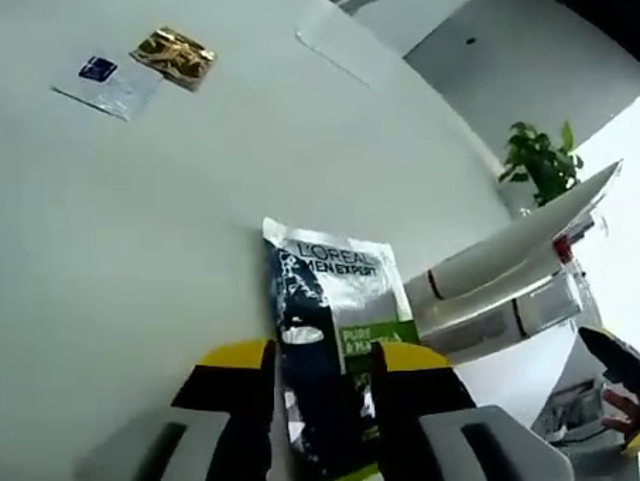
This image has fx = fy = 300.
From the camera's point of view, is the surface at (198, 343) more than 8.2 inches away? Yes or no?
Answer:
no
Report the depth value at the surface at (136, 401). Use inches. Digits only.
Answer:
3.4
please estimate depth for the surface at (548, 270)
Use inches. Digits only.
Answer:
6.8
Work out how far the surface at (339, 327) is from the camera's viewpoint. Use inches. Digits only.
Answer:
6.5
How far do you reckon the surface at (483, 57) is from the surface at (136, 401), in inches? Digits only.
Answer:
139.1
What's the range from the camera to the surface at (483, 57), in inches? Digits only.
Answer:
93.8
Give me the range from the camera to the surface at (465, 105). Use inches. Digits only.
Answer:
100.7
